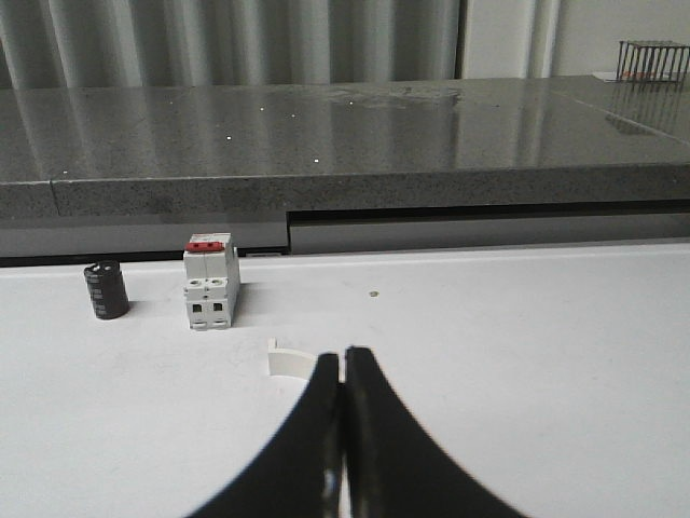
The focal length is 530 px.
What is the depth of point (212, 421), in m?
0.37
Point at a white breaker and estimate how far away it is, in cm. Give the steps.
Position in the image: (211, 263)
Opposite edges: (210, 234), (213, 327)
Size in pixels = sqrt((213 - 210)**2 + (327 - 234)**2) = 93 px
Real size ~ 8.2 cm
Depth = focal length * real size / size in pixels = 530 * 8.2 / 93 = 46.7 cm
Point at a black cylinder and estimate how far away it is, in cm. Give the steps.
Position in the image: (104, 275)
Opposite edges: (99, 261), (113, 318)
Size in pixels = sqrt((113 - 99)**2 + (318 - 261)**2) = 59 px
Real size ~ 5.3 cm
Depth = focal length * real size / size in pixels = 530 * 5.3 / 59 = 47.6 cm
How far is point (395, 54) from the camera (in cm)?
103.7
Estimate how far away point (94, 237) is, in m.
0.57
